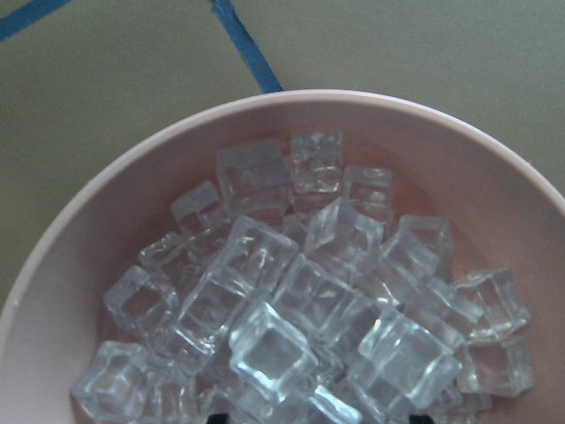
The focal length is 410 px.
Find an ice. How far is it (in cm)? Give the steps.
Location: (497, 367)
Opposite edges: (488, 342), (498, 395)
Apparent size = √((498 - 488)² + (395 - 342)²) = 54 px
True size ≈ 2.1 cm
Depth = focal length · true size / apparent size = 410 · 2.1 / 54 = 15.9 cm
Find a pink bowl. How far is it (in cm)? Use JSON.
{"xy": [455, 172], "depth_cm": 14.6}
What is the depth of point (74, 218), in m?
0.12
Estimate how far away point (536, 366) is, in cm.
16.6
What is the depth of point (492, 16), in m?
0.23
